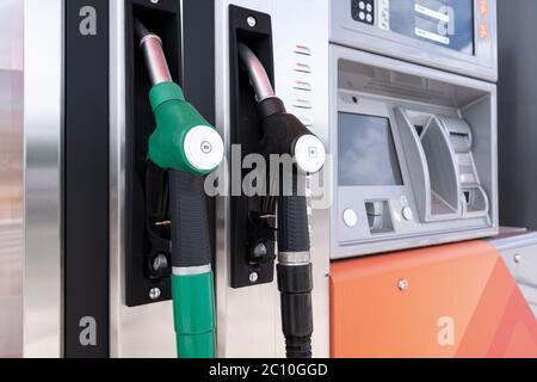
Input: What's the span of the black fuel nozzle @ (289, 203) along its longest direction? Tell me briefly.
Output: Roughly 42.8 cm.
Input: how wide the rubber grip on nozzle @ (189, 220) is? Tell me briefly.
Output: 4.2 cm or so.
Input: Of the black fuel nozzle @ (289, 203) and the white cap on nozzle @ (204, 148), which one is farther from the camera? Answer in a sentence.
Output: The black fuel nozzle is further away.
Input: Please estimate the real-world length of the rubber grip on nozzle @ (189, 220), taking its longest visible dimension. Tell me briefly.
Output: 11.4 cm end to end.
